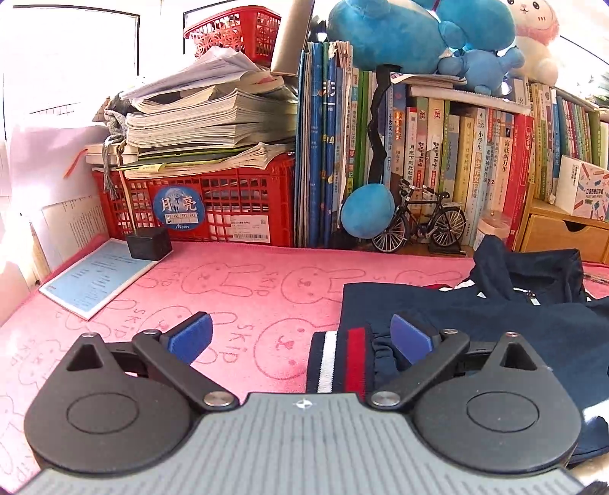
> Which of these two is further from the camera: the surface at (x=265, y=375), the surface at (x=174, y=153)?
the surface at (x=174, y=153)
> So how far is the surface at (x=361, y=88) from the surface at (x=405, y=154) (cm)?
11.2 cm
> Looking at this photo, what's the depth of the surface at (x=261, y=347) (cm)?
24.5 cm
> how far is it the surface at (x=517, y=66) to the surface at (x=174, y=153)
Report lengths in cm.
51.8 cm
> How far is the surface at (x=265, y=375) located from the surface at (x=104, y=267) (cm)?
32.4 cm
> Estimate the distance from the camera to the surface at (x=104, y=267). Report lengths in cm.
36.5 cm
